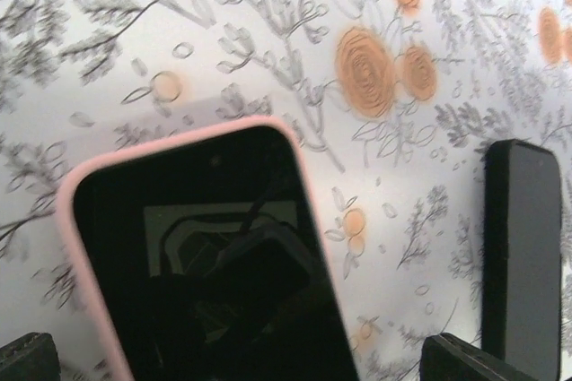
### If this photo were rotated 90 degrees counterclockwise, would the pink case located at (110, 159) end up nearer the bottom or top? Answer in JSON.
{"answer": "bottom"}

### For the black phone case located at (496, 286) to come early in a sideways sweep across the picture, which side should the sweep start on, right or left? Answer in JSON.
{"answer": "right"}

